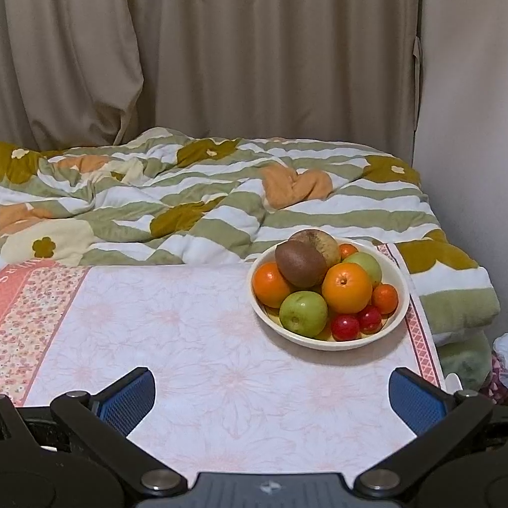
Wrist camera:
<question>Would sliding the green apple a little rightward in the image bring it nearer to the smaller orange fruit near x=385, y=298?</question>
<answer>Yes.</answer>
<question>If the image were flipped vertically, which would be further left, the green apple or the smaller orange fruit near x=385, y=298?</question>
<answer>The green apple.</answer>
